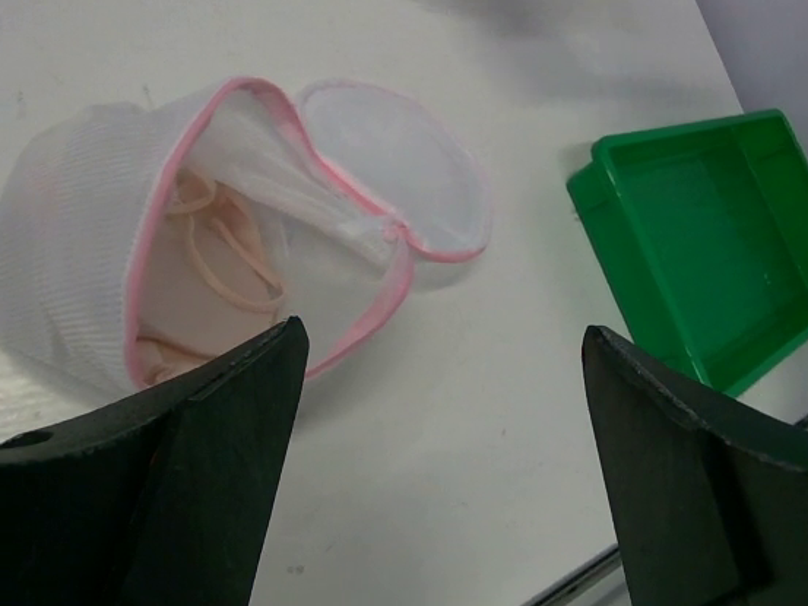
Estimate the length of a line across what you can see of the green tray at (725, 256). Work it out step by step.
Actual size: about 24.6 cm
Edge pixels: (661, 128), (775, 363)
Size in the image = sqrt((775 - 661)^2 + (363 - 128)^2) = 261 px
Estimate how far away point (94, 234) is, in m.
0.199
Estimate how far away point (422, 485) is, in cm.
37.4
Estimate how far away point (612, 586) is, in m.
0.426
